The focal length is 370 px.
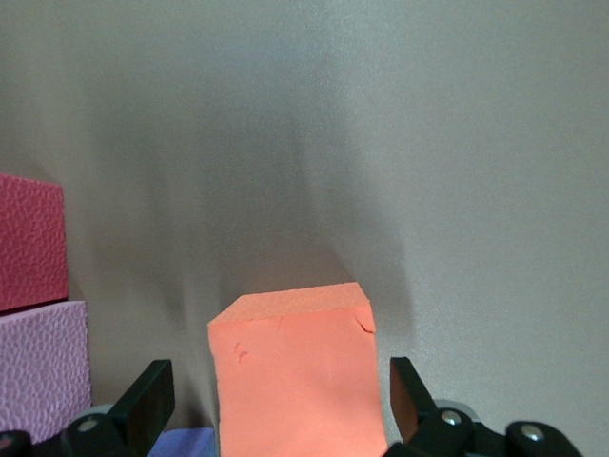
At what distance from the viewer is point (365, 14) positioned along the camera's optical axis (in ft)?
0.625

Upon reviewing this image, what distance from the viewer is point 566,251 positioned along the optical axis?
0.182m

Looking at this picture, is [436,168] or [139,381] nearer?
[139,381]

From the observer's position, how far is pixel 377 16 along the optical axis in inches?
7.49

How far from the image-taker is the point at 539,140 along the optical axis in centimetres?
18.4

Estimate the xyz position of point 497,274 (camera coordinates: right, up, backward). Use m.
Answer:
(0.095, -0.022, -0.184)

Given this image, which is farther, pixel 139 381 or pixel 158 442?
pixel 158 442

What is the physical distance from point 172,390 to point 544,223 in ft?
0.623

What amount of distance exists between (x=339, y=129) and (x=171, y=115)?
0.089 m

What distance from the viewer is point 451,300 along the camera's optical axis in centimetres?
18.4

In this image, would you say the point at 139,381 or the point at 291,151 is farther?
the point at 291,151

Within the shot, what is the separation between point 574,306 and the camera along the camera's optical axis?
181 millimetres

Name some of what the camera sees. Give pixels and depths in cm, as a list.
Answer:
- orange block [296, 376]: 12.3 cm

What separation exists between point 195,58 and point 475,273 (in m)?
0.183

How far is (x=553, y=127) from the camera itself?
184 mm

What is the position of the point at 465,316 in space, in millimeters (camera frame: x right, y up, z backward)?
(80, -43, -184)

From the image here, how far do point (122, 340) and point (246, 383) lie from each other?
0.102 metres

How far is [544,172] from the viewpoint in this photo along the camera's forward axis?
184mm
